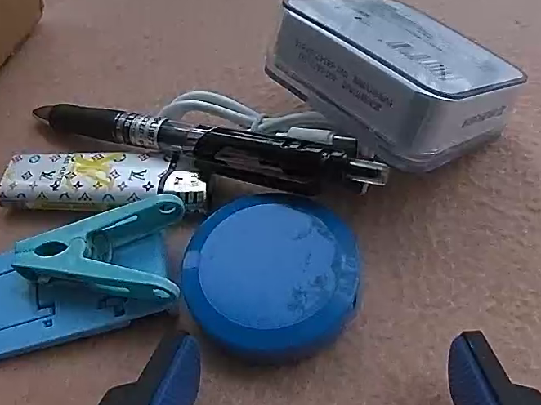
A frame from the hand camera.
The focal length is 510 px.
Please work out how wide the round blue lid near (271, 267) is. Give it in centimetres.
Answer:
Around 4.8 centimetres, I'd say.
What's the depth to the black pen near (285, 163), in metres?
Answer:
Approximately 0.146 metres.
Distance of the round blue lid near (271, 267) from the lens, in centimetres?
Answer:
That's 13.5 centimetres.
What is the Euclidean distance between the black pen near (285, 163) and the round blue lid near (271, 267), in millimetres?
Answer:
Straight line: 31 millimetres.
